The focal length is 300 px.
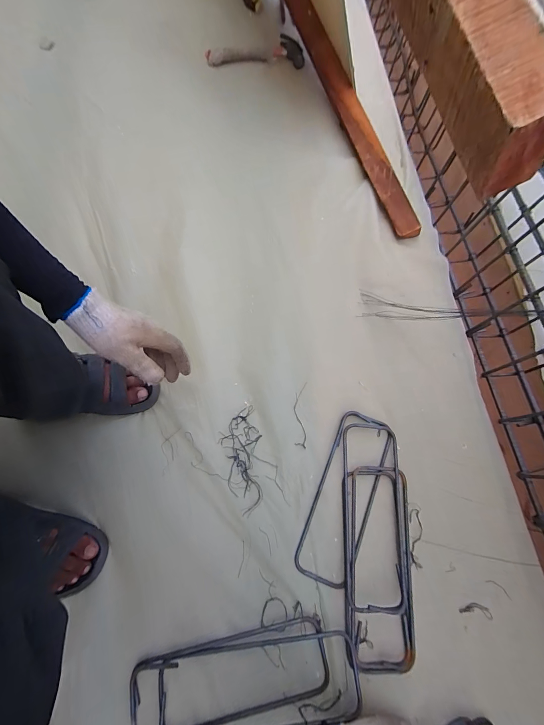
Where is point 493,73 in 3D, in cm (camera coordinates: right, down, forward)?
(14.0, -18.3, 19.2)

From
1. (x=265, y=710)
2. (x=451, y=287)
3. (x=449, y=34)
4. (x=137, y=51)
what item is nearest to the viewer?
(x=449, y=34)

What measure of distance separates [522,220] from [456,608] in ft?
2.503

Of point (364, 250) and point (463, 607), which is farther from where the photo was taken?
point (364, 250)

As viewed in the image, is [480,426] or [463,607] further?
[480,426]

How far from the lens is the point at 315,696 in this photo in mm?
460

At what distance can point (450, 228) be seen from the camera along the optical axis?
823 millimetres

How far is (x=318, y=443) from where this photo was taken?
0.575 metres

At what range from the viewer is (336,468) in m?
0.564

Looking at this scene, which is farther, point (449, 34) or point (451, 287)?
point (451, 287)

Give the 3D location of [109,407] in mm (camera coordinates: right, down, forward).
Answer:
(-307, 85, 573)

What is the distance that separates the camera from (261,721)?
432 mm

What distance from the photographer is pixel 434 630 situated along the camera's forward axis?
482 millimetres

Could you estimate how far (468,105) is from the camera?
21.8 centimetres

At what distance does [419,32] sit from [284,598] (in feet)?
2.308

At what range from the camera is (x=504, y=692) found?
0.448 metres

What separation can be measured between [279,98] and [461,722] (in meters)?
1.402

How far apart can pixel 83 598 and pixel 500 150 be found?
76.5 cm

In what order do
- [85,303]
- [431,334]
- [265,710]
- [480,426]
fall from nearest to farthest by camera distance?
[85,303] < [265,710] < [480,426] < [431,334]

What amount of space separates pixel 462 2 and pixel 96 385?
64.3 centimetres

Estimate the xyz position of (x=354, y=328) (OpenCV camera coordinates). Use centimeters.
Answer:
(18.3, -7.5, 67.4)

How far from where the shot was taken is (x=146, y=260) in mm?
705

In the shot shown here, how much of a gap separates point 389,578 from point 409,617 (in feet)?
0.193
